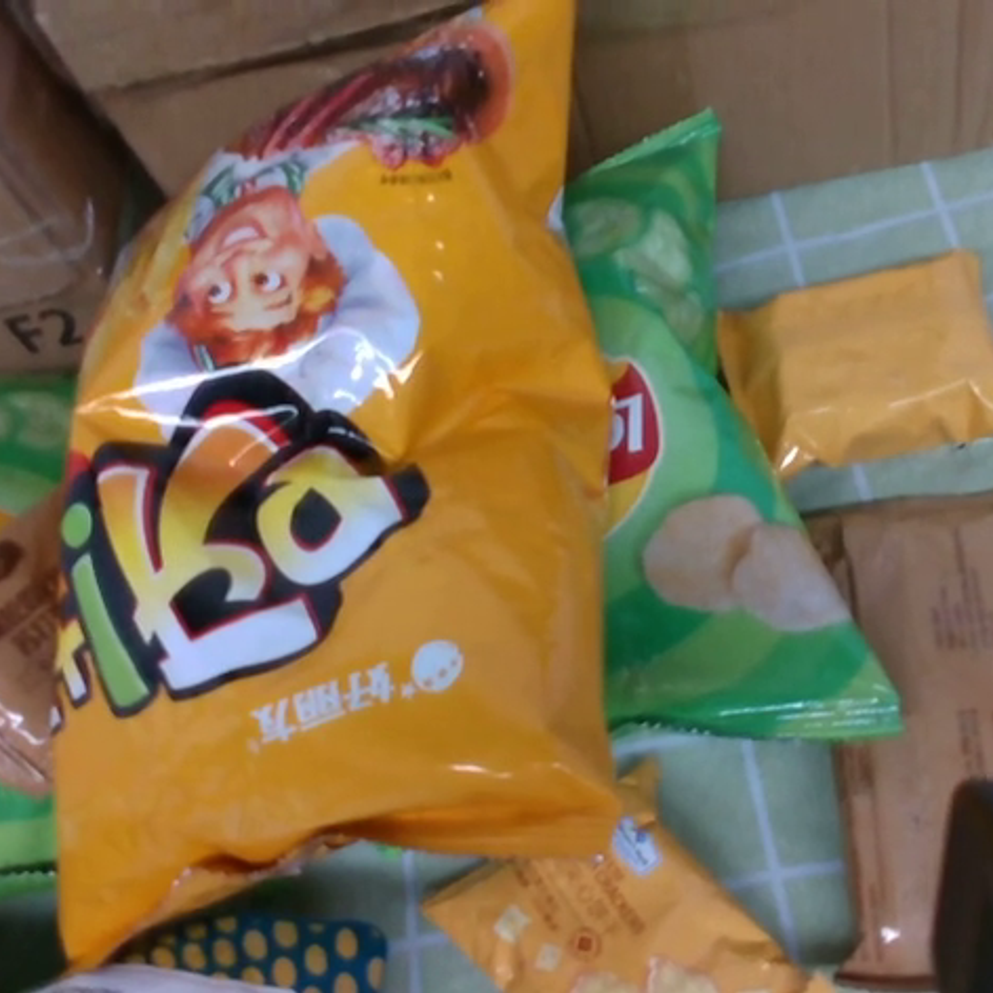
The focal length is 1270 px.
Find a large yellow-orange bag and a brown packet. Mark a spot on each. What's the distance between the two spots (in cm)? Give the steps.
Large yellow-orange bag: at (333, 524), depth: about 26.9 cm
Brown packet: at (933, 573), depth: about 33.6 cm
Offset across the image: about 14.8 cm
Depth offset = 33.6 - 26.9 = 6.7 cm
Distance = sqrt(offset across the image^2 + depth offset^2) = sqrt(14.8^2 + 6.7^2) = 16.2 cm
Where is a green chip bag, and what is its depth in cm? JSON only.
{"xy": [735, 640], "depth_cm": 31.3}
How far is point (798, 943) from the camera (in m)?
0.315
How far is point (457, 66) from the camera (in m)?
0.313
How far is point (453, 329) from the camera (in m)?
0.296
